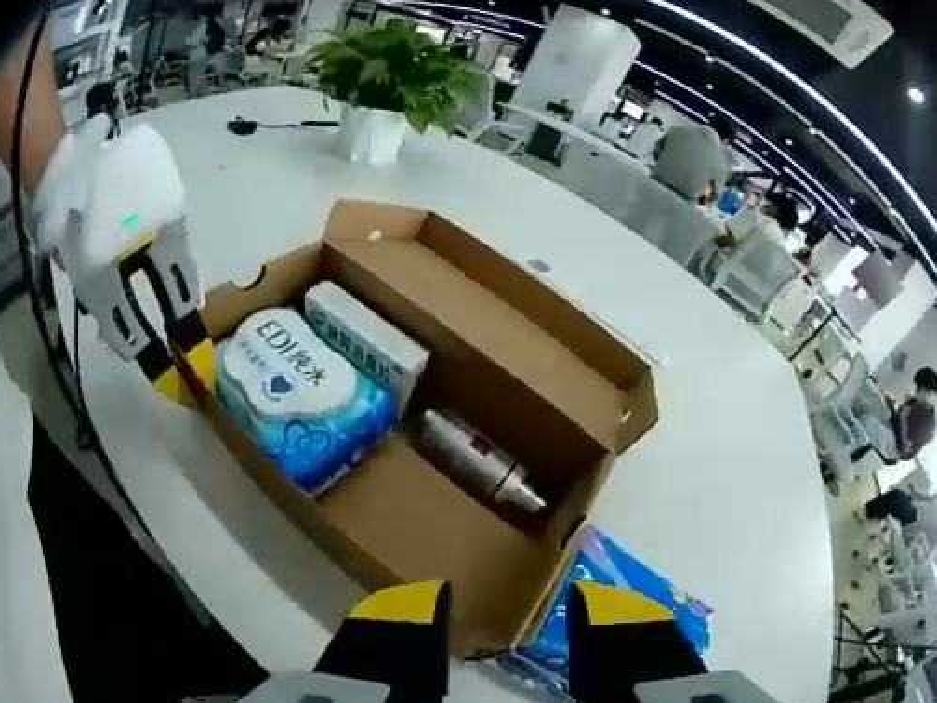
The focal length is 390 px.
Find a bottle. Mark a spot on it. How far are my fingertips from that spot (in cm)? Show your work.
Where the fingertips would meet: at (527, 571), depth ≈ 12.8 cm
Bottle: at (467, 452), depth ≈ 29.4 cm
Ahead = object depth - fingertip depth = 29.4 - 12.8 = 16.6 cm
Right of the fingertips ≈ -3.2 cm
Down from the fingertips ≈ -2.4 cm
Total distance = √(ahead² + right² + down²) = √(16.6² + (-3.2)² + (-2.4)²) = 17.1 cm
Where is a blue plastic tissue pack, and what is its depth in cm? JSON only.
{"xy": [541, 661], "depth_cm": 19.8}
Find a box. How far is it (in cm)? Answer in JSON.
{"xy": [467, 304], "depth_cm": 36.5}
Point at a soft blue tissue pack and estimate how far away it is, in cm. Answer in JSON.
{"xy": [313, 411], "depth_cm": 23.2}
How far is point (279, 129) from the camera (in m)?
0.914
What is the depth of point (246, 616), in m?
0.189
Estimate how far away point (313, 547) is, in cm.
23.6
